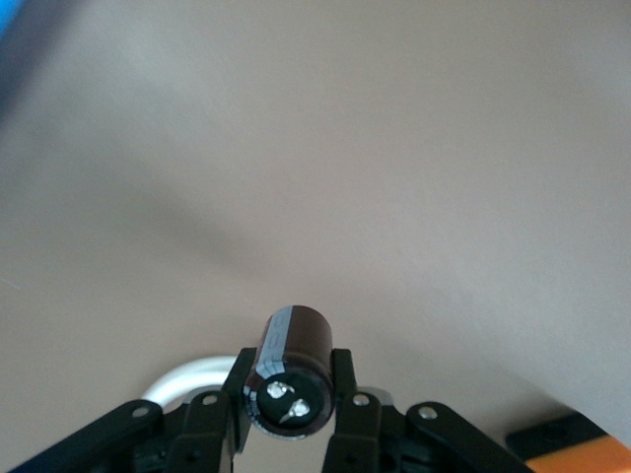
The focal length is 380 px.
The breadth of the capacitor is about 2.6 centimeters.
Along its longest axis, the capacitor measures 4.9 centimeters.
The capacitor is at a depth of 11.8 centimeters.
